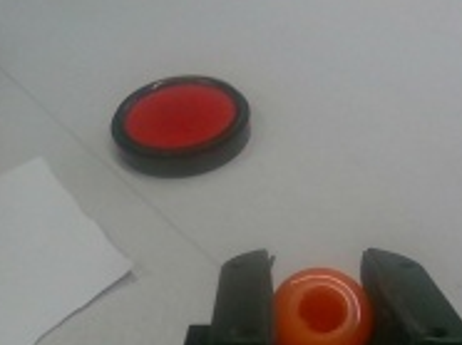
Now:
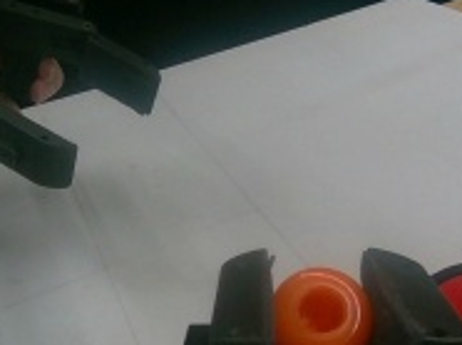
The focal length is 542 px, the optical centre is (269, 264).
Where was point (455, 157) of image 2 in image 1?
[184, 8]
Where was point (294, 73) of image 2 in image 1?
out of view
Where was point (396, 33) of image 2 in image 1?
out of view
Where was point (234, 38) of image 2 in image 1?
out of view
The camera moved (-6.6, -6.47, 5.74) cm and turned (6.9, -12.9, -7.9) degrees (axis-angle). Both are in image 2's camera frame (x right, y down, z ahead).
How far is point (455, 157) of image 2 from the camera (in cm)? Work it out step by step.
In image 1: (184, 8)
Lens distortion: small
Without the rotation = (184, 8) rotated by (-6.9, 12.9, 7.9) degrees = (337, 84)
Disparity in x = 337 - 455 = -118 px
Pixels from centre = 337 - 269 = 68 px
Depth = (focal length × move right - pixels from centre × move ahead) / disparity = (542 × (-6.6) - 68 × 5.74) / (-118) = (-3577.2 - 390.32) / (-118) = -3967.52 / (-118) = 33.6 cm
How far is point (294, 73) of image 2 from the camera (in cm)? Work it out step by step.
In image 1: out of view, so can't triangulate
Depth ≈ 45.2 cm
